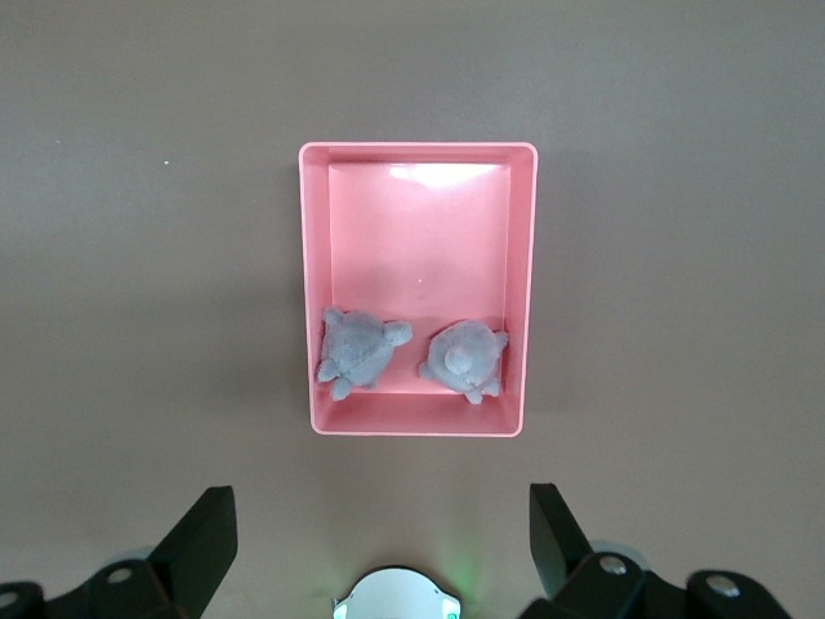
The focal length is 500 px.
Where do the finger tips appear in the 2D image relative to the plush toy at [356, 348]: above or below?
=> In the 2D image, the finger tips are below the plush toy at [356, 348].
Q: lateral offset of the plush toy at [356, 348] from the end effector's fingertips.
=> Something like 5.4 centimeters left.
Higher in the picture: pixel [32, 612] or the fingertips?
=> The fingertips are higher in the picture.
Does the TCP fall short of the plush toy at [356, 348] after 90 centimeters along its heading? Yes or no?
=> No
